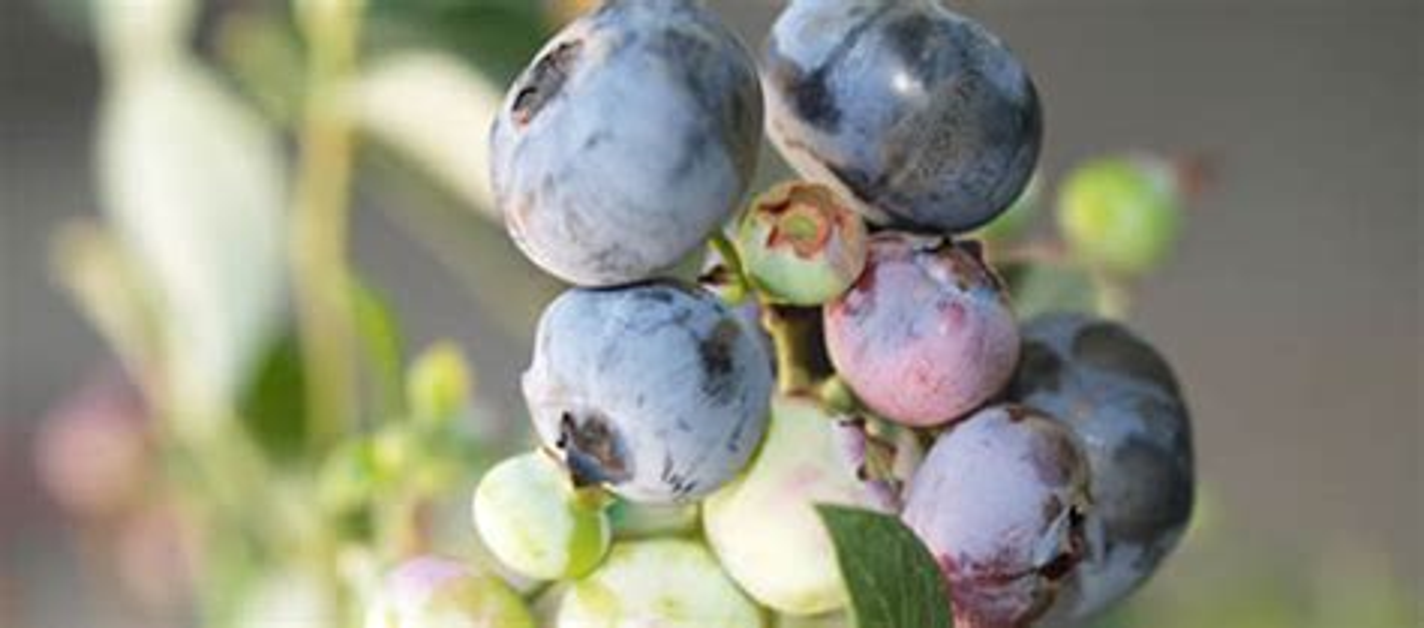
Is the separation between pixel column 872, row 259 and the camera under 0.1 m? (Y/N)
N
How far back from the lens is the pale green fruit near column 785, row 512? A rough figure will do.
Looking through the camera, the pale green fruit near column 785, row 512 is about 0.20 m away.
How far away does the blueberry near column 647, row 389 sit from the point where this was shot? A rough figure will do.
The blueberry near column 647, row 389 has a depth from the camera of 0.20 m.
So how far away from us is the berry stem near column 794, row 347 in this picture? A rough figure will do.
The berry stem near column 794, row 347 sits 0.21 m from the camera.
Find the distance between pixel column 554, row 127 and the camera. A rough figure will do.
Pixel column 554, row 127 sits 0.20 m from the camera.
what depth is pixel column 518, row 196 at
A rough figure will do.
Judging by eye, pixel column 518, row 196 is 0.20 m from the camera.
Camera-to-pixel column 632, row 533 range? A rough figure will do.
Pixel column 632, row 533 is at a depth of 0.21 m.
